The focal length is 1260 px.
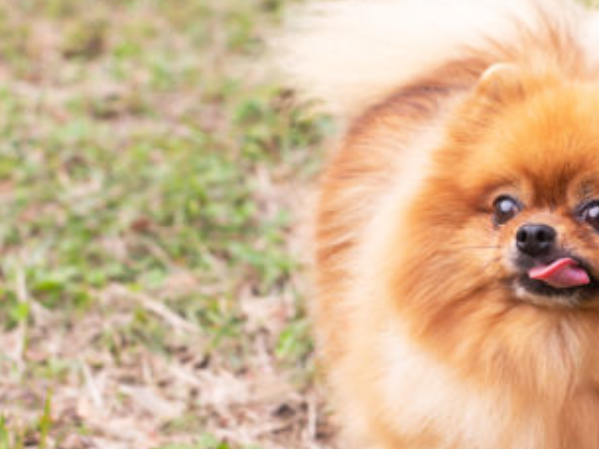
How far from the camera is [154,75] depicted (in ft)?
15.2

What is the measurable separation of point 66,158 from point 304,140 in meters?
0.80

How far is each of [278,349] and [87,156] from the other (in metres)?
1.08

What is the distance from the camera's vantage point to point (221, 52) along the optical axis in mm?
4823

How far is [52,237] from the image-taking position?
12.8 feet

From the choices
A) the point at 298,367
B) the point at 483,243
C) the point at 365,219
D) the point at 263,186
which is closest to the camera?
the point at 483,243

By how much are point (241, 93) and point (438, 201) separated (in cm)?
228

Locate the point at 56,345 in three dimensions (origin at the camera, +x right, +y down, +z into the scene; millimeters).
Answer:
(-668, 336, 3557)

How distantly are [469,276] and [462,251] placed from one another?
5 centimetres

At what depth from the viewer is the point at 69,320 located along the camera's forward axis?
11.9 feet

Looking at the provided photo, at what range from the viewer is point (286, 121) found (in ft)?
14.5

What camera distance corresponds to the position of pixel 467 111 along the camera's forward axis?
2411 mm

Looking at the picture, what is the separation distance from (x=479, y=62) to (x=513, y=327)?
3.04 feet

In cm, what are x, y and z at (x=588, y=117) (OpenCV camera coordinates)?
(52, -20, 227)

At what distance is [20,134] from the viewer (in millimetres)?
4335

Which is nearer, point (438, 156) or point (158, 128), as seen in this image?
point (438, 156)

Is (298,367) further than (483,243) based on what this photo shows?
Yes

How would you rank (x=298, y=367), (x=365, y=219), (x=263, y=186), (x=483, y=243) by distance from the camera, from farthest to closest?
(x=263, y=186) → (x=298, y=367) → (x=365, y=219) → (x=483, y=243)

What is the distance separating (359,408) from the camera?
8.90 feet

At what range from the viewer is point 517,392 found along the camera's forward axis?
234cm

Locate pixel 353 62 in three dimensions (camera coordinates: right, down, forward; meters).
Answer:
(0.14, -0.42, 3.32)

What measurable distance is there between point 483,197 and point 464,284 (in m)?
0.16

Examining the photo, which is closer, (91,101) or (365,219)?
(365,219)
